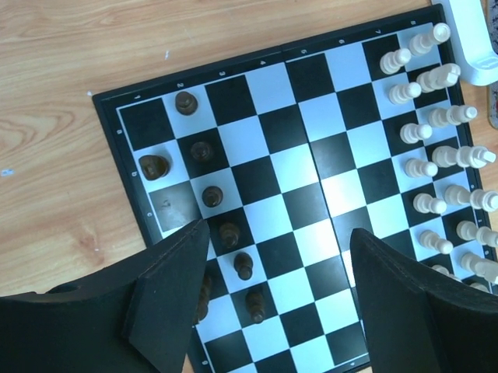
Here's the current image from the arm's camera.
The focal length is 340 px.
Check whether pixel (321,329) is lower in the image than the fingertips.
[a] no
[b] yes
b
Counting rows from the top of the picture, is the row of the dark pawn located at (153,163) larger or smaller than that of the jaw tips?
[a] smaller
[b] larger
a
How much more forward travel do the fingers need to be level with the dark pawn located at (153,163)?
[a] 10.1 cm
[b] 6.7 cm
b
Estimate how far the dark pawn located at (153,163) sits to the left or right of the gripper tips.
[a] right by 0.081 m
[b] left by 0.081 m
b
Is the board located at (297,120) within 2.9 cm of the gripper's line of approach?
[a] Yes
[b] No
b
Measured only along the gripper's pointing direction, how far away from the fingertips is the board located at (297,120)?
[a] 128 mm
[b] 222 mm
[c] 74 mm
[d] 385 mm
a
